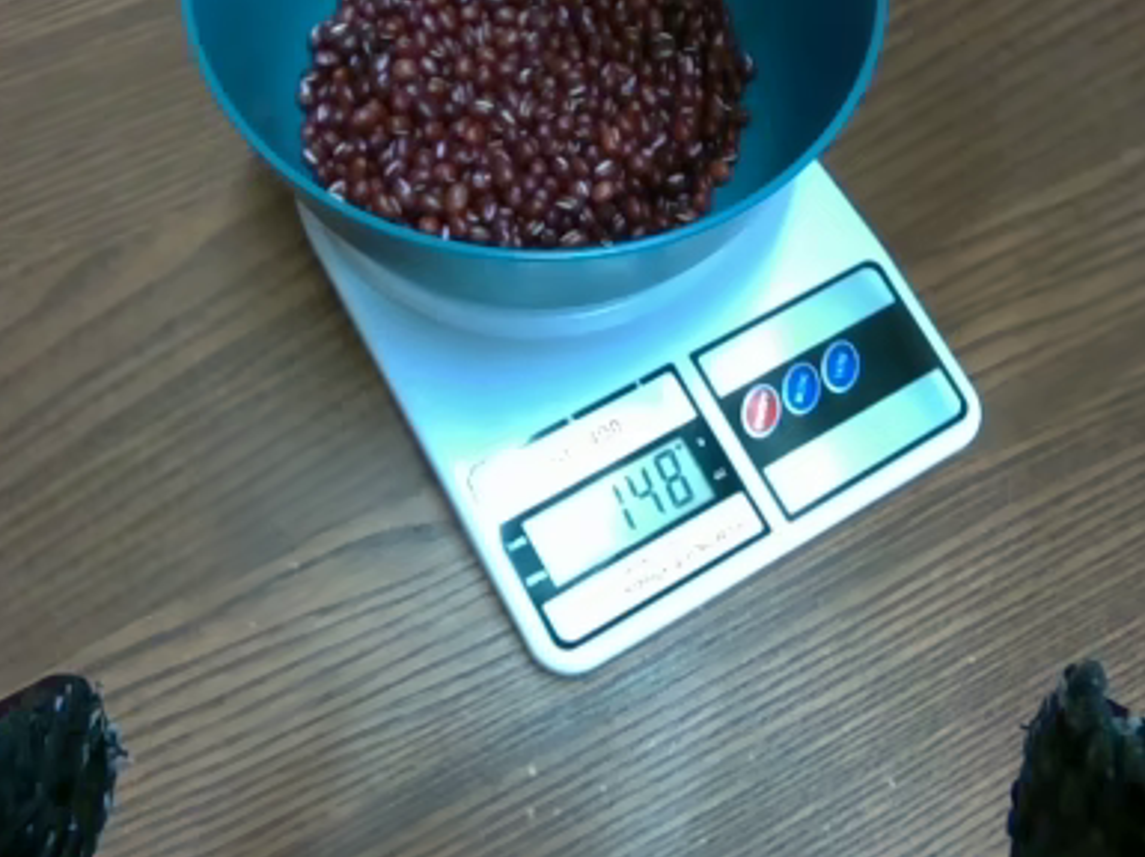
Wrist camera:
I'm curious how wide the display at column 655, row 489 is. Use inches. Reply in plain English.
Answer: The physical width of the display at column 655, row 489 comes out to 0.8in.
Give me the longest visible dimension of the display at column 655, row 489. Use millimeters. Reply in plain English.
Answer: End to end, the display at column 655, row 489 spans about 50mm.
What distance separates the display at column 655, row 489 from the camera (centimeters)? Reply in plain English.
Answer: From the lens, the display at column 655, row 489 is about 26.9cm away.
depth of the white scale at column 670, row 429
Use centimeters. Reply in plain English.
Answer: The white scale at column 670, row 429 has a depth from the camera of 27.4cm.
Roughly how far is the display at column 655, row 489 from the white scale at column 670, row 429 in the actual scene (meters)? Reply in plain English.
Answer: Taking depth into account, the display at column 655, row 489 and the white scale at column 670, row 429 are 0.018m apart.
